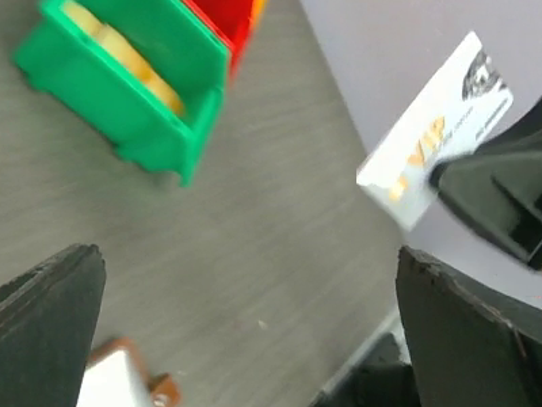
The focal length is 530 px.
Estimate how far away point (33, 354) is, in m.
0.101
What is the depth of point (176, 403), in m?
0.402
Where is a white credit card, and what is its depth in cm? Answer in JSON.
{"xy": [455, 111], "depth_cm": 25.4}
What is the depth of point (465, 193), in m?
0.269
